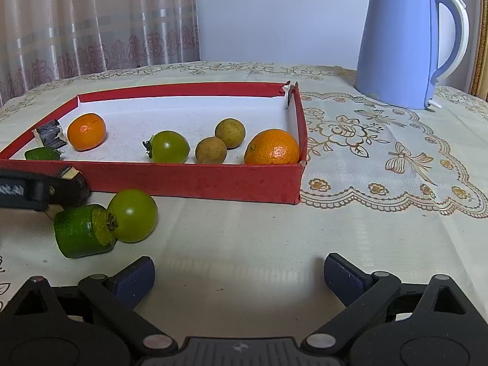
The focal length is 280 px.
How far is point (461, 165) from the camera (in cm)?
24.7
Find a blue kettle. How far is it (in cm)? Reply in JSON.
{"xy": [398, 72], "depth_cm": 36.9}
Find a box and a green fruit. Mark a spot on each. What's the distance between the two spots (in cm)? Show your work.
Box: pixel (189, 109), depth: about 34.5 cm
Green fruit: pixel (133, 209), depth: about 16.0 cm
Difference across the image: about 11.8 cm
Depth difference = 34.5 - 16.0 = 18.5 cm
Total distance = sqrt(difference across the image^2 + depth difference^2) = sqrt(11.8^2 + 18.5^2) = 21.9 cm
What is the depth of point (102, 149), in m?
0.271
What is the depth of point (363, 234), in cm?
17.5
